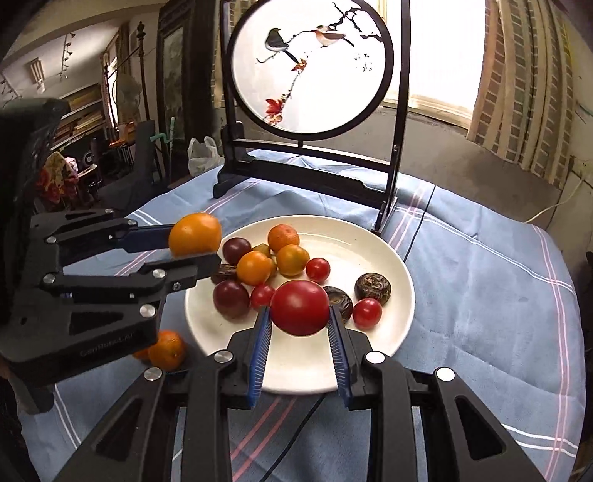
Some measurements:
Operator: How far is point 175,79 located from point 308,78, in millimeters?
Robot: 1496 mm
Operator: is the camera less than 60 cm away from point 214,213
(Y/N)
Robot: Y
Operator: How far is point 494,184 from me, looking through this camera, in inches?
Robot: 27.9 in
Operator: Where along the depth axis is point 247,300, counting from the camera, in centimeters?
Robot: 24.1 cm
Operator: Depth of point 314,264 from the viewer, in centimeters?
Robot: 27.7 cm
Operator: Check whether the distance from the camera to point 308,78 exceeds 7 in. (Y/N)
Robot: Y
